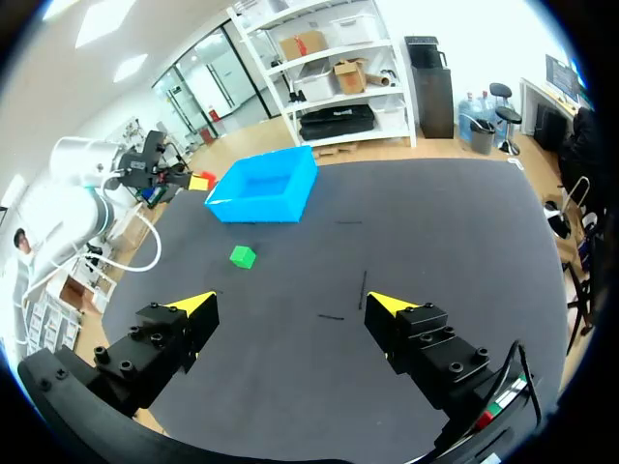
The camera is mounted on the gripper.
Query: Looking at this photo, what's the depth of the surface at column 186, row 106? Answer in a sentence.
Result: The surface at column 186, row 106 appears at a camera distance of 3431 mm.
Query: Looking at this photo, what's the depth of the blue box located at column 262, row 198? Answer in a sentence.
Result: The blue box located at column 262, row 198 appears at a camera distance of 361 mm.
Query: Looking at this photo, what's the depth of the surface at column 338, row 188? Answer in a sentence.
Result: The surface at column 338, row 188 appears at a camera distance of 412 mm.
